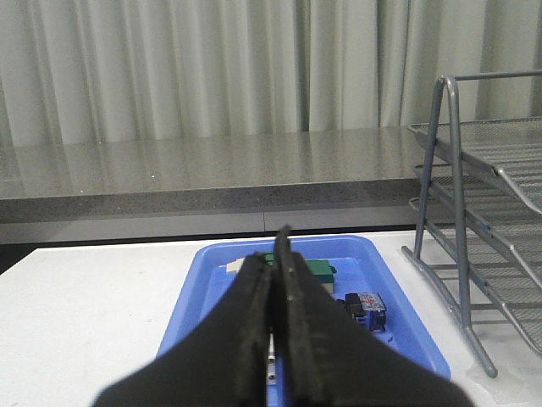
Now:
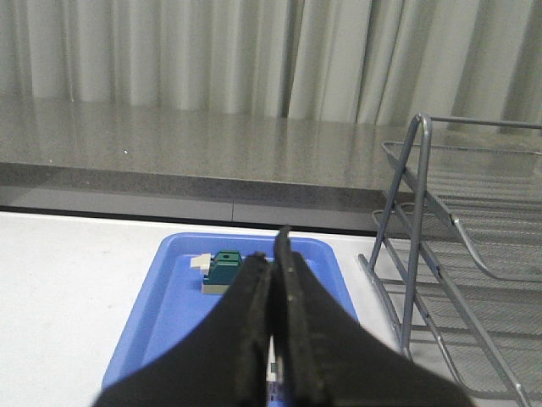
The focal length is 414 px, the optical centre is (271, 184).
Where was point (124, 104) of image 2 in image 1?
[148, 140]
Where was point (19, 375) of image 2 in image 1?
[63, 393]
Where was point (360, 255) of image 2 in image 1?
[403, 247]
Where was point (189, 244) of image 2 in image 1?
[224, 255]
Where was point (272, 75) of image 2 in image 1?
[288, 92]
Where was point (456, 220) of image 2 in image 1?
[501, 170]
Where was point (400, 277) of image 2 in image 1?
[451, 261]
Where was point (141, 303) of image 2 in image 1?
[180, 311]
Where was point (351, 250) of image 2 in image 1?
[393, 244]
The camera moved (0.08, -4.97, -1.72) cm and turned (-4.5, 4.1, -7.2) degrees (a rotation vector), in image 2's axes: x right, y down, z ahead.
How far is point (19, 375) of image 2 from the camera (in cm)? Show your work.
Match in image 1: (63, 393)
Lens distortion: small
Corrected for the turn = (63, 393) rotated by (4.5, -4.1, 7.2) degrees = (9, 332)
Parallax in y = 332 - 375 = -43 px
Pixels from centre = 332 - 184 = 148 px
Depth = (focal length * move down - pixels from centre * move ahead) / parallax = (414 * (-4.97) - 148 * (-1.72)) / (-43) = (-2057.58 - (-254.56)) / (-43) = -1803.02 / (-43) = 41.9 cm
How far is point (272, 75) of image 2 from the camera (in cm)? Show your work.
Match in image 1: (288, 92)
Lens distortion: small
Corrected for the turn = (288, 92) rotated by (4.5, -4.1, 7.2) degrees = (272, 58)
Parallax in y = 58 - 75 = -17 px
Pixels from centre = 58 - 184 = -126 px
Depth = (focal length * move down - pixels from centre * move ahead) / parallax = (414 * (-4.97) - (-126) * (-1.72)) / (-17) = (-2057.58 - 216.72) / (-17) = -2274.3 / (-17) = 133.8 cm
